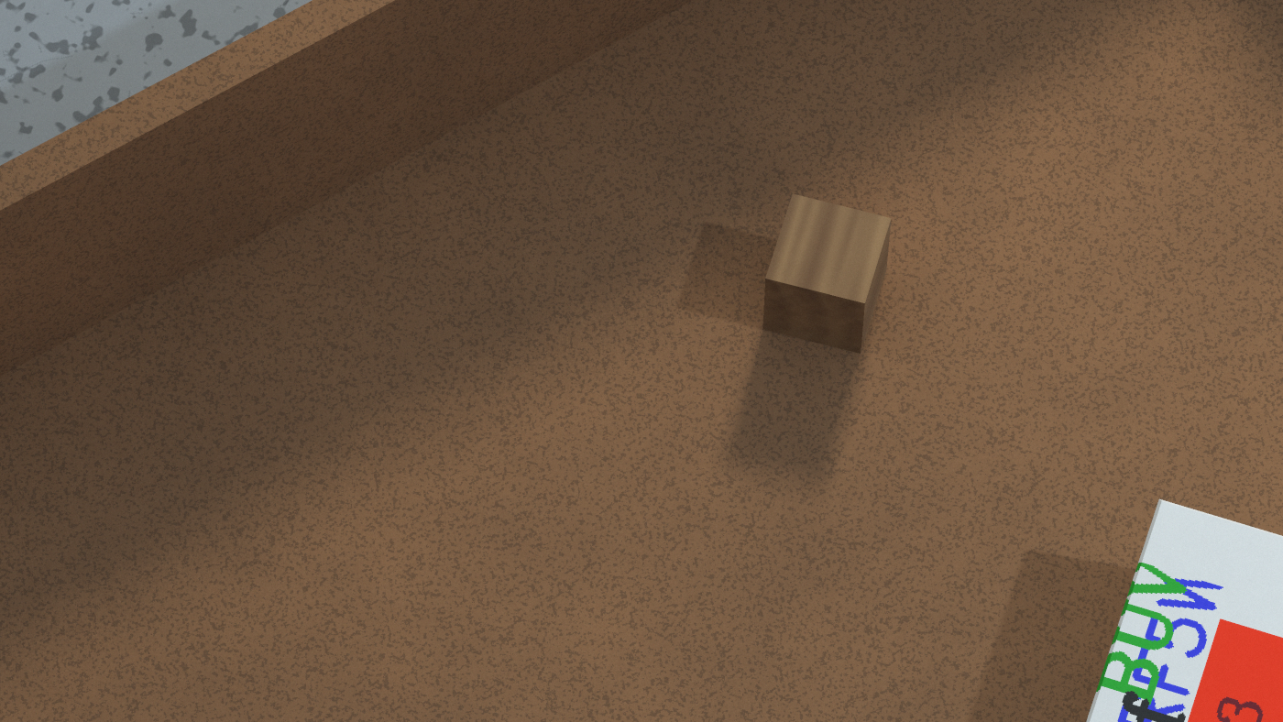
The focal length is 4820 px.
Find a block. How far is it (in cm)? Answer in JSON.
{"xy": [826, 273], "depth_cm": 118.8}
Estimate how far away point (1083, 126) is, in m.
1.238
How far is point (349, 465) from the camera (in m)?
1.190
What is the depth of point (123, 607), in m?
1.171
